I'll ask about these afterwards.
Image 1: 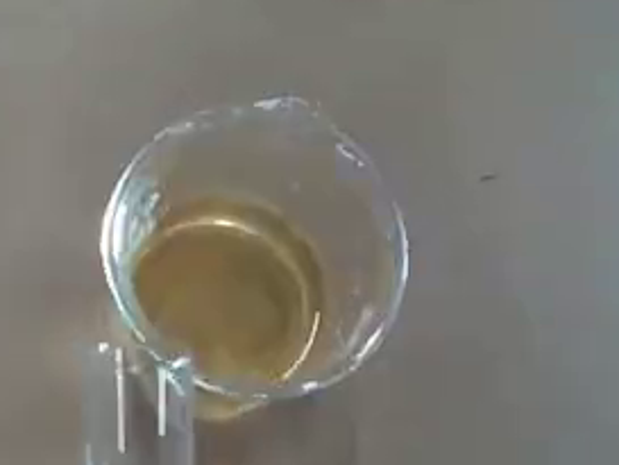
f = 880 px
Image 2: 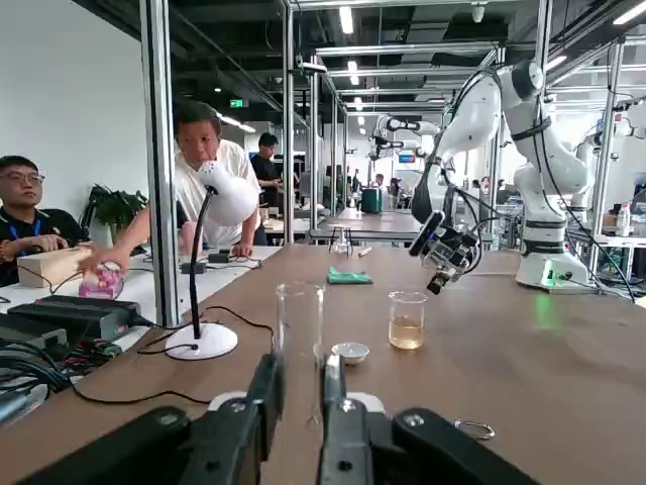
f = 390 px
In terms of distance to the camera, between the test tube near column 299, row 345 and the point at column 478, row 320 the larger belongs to the point at column 478, row 320.
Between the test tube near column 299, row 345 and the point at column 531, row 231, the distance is 127.5 cm.
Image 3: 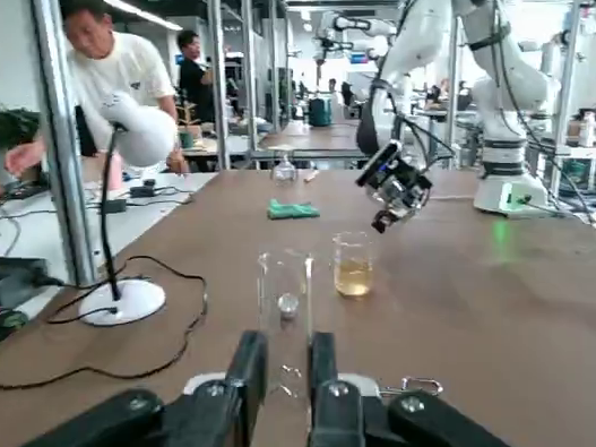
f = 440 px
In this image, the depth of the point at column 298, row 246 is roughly 104.2 cm.
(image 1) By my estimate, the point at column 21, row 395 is 28.9 cm from the camera.
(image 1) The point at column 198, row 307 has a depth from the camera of 30.0 cm.
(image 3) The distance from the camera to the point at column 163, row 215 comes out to 133.4 cm.
